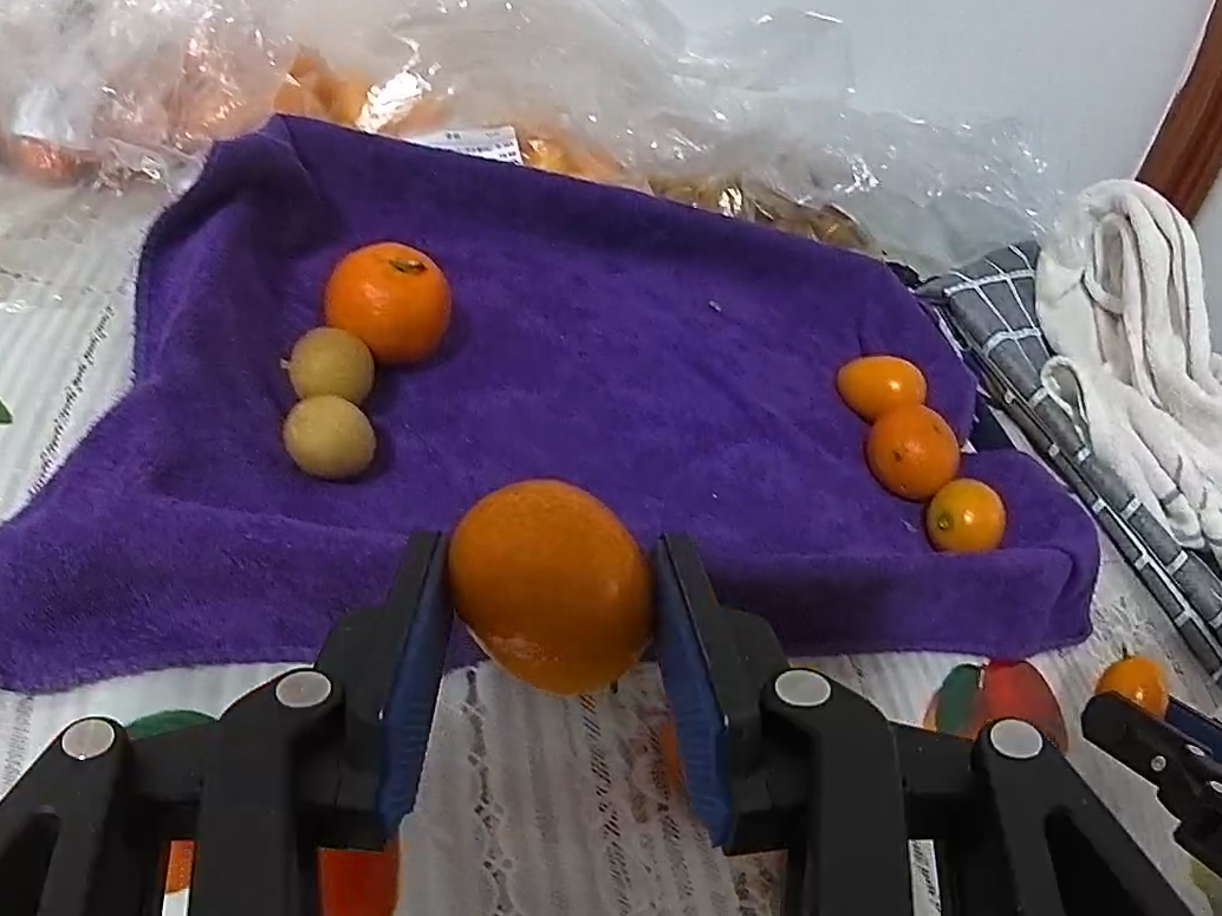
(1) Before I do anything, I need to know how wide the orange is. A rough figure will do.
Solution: 28 mm
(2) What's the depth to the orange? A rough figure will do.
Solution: 101 mm
